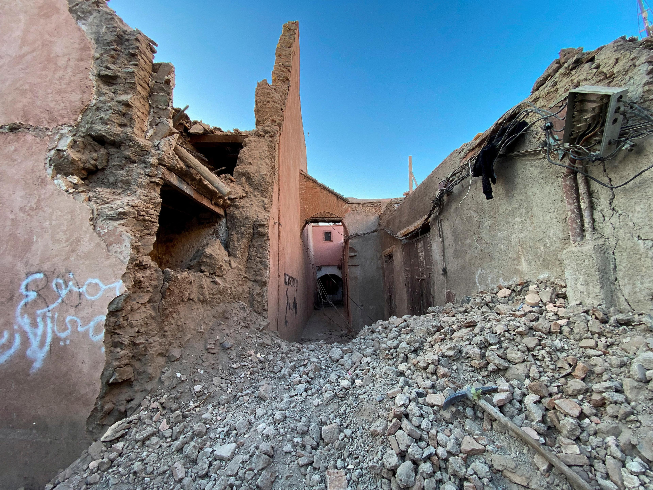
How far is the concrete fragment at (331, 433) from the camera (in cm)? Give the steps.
Edge pixels: (331, 424), (331, 443)
Actual span ≈ 14.2 cm
Span in pixels = 443 - 424 = 19 px
Focal length ≈ 270 px
Depth = focal length · actual span / span in pixels = 270 · 14.2 / 19 = 201.8 cm
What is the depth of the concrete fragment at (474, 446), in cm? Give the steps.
Edge pixels: (460, 448), (485, 448)
Actual span ≈ 15.0 cm
Span in pixels = 485 - 460 = 25 px
Depth = focal length · actual span / span in pixels = 270 · 15.0 / 25 = 162.0 cm
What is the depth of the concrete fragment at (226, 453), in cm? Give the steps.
Edge pixels: (213, 453), (236, 448)
Actual span ≈ 17.0 cm
Span in pixels = √((236 - 213)² + (453 - 448)²) = 24 px
Depth = focal length · actual span / span in pixels = 270 · 17.0 / 24 = 191.2 cm
